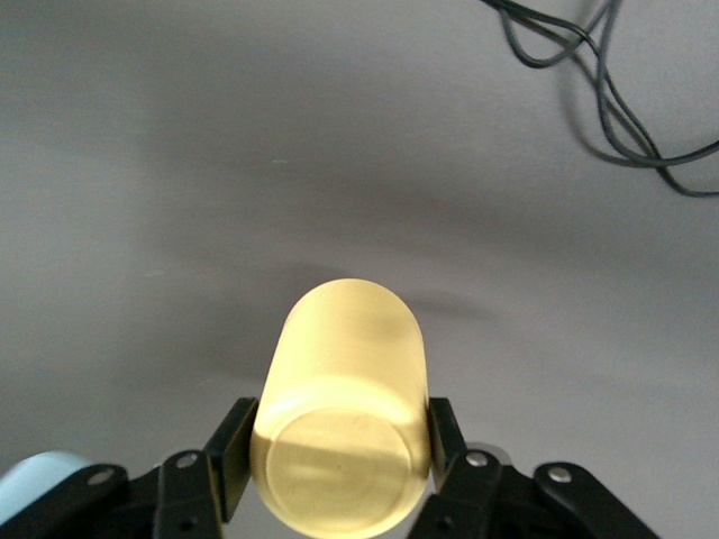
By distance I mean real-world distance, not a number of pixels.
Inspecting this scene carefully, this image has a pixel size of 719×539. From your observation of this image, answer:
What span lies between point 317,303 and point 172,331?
0.15 metres

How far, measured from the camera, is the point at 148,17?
25.7cm

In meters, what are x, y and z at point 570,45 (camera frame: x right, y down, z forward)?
(0.123, -0.134, 0.256)

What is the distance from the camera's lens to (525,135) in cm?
26.6

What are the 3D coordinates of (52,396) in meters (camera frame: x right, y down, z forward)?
(-0.216, 0.088, 0.300)

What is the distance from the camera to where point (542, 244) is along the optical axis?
0.908ft

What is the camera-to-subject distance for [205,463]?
11.3 cm

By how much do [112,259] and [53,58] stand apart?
0.411 ft

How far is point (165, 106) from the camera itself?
0.868ft

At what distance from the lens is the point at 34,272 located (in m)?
0.28

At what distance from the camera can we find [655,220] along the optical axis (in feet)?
0.90

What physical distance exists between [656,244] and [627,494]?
0.592 ft

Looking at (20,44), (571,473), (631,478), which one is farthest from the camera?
(631,478)

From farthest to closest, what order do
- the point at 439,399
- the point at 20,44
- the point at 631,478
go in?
the point at 631,478
the point at 20,44
the point at 439,399

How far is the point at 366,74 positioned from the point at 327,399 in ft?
0.68

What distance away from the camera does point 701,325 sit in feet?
0.94

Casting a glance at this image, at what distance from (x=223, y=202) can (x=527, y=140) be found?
19.3 centimetres

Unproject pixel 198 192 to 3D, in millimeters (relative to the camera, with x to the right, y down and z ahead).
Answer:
(-104, -50, 274)

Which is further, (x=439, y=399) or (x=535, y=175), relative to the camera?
(x=535, y=175)

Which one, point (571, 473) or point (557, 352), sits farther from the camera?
point (557, 352)

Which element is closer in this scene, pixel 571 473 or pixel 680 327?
pixel 571 473

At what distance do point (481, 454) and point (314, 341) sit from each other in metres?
0.07

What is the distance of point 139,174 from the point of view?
0.892ft
